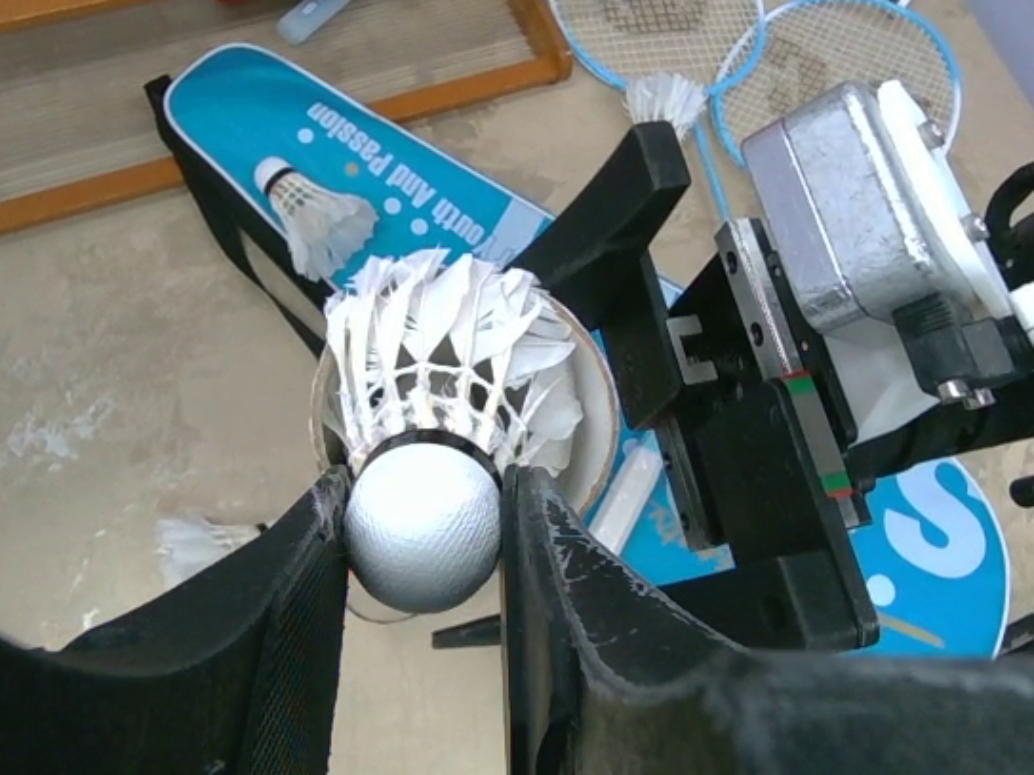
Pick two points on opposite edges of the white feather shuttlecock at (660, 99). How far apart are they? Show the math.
Real size ≈ 6.2 cm
Edge pixels: (629, 87), (699, 114)
Apparent size = √((699 − 629)² + (114 − 87)²) = 75 px
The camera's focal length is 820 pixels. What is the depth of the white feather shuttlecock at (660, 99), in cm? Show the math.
Distance from the camera = focal length × real size ÷ apparent size = 820 × 6.2 ÷ 75 = 67.8 cm
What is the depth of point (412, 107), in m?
0.633
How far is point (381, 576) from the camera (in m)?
0.126
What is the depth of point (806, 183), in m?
0.151
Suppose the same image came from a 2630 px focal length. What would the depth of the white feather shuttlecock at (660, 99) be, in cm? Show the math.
Distance from the camera = focal length × real size ÷ apparent size = 2630 × 6.2 ÷ 75 = 217.4 cm
